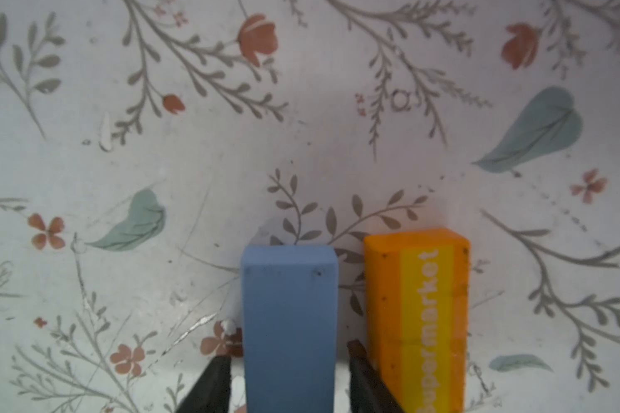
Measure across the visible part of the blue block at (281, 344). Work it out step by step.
True span: about 2.8 cm
Edges: (243, 344), (336, 344)
Apparent span = 336 - 243 = 93 px
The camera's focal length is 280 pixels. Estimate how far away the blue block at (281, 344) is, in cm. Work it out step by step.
Depth = focal length * true span / apparent span = 280 * 2.8 / 93 = 8.4 cm
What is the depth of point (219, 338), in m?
0.101
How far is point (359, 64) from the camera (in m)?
0.083
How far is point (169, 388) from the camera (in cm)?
10.4
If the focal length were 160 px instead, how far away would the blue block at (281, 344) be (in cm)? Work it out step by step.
Depth = focal length * true span / apparent span = 160 * 2.8 / 93 = 4.8 cm
